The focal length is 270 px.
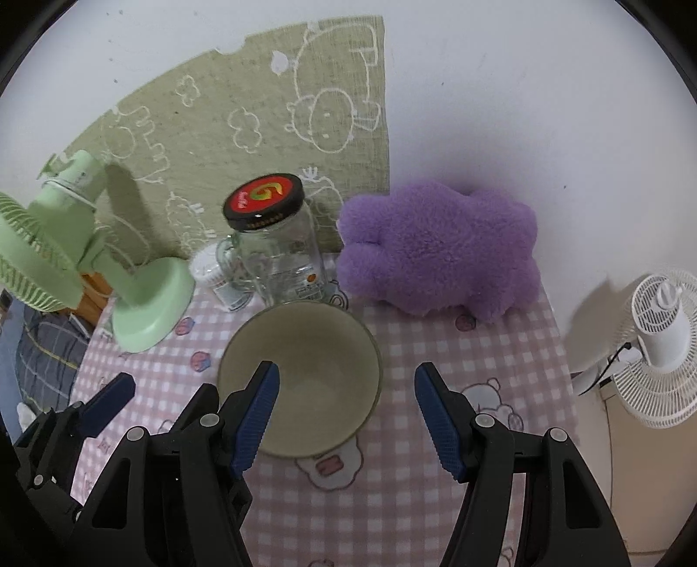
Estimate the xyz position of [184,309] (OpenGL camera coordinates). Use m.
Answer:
(-0.223, -0.015, -0.322)

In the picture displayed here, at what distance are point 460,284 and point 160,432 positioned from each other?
0.361 m

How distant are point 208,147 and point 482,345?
37.1 centimetres

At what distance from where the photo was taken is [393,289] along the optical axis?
0.259m

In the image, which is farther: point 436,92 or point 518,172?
point 518,172

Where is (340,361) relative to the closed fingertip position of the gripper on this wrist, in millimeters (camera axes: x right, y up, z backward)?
(-6, -14, -86)

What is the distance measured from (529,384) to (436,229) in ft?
0.599

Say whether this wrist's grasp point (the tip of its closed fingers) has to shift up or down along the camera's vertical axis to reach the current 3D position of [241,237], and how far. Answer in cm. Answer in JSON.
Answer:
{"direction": "up", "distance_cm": 8.8}

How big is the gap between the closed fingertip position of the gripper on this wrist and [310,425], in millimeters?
85

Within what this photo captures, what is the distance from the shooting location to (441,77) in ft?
0.559

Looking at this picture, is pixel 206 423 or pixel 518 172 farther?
pixel 518 172

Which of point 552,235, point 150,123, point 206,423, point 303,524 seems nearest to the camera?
point 206,423

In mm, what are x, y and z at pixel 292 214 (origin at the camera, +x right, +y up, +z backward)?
(-42, 66, -202)

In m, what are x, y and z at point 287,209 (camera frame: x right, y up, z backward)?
(-0.045, 0.069, -0.196)

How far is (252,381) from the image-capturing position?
0.098 metres

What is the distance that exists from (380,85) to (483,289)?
217mm

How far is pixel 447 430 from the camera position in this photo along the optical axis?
0.076 meters

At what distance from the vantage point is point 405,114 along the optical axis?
208 mm

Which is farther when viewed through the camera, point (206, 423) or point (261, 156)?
point (261, 156)

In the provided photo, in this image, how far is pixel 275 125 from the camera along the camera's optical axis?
226mm

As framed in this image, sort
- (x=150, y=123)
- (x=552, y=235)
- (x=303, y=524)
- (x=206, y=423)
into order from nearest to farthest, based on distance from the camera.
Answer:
(x=206, y=423), (x=303, y=524), (x=150, y=123), (x=552, y=235)

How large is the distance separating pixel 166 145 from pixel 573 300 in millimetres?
719

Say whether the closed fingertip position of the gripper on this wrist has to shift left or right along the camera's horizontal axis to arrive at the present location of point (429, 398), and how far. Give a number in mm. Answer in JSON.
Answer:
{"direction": "right", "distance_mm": 31}

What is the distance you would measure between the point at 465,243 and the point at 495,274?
4.4 cm

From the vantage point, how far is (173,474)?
61 millimetres

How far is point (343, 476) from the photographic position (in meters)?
0.194

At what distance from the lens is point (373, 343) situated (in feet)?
0.633
